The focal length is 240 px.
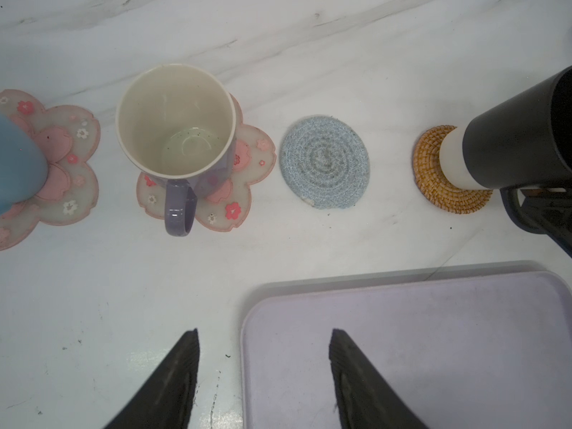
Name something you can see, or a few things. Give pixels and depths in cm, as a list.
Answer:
- black mug (527, 137): 20.6 cm
- purple-grey mug (176, 123): 23.6 cm
- pink flower coaster (253, 156): 27.0 cm
- woven tan coaster (430, 178): 30.6 cm

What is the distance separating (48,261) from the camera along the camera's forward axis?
0.21 meters

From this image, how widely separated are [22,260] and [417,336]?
0.40 m

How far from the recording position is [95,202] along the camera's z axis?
0.23m

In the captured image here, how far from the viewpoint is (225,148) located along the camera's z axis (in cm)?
17.4

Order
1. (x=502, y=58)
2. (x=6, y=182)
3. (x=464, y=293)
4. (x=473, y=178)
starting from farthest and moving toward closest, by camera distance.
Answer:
1. (x=502, y=58)
2. (x=464, y=293)
3. (x=473, y=178)
4. (x=6, y=182)

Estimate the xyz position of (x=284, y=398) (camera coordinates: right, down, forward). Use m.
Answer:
(-0.003, 0.164, 0.235)

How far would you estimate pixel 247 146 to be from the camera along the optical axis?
270mm

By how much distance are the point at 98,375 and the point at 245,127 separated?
0.884 ft

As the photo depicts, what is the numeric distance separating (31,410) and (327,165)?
0.35 meters

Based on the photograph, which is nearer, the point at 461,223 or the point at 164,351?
the point at 164,351

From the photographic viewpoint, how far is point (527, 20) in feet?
1.30

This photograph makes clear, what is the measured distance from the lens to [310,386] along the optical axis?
242 mm

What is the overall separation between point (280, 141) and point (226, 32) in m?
0.15

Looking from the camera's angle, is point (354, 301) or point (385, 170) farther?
point (385, 170)

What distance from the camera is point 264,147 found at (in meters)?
0.27

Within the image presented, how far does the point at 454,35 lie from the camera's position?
36.3 centimetres

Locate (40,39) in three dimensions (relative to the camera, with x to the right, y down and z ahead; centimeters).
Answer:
(-27.7, -18.5, 24.3)
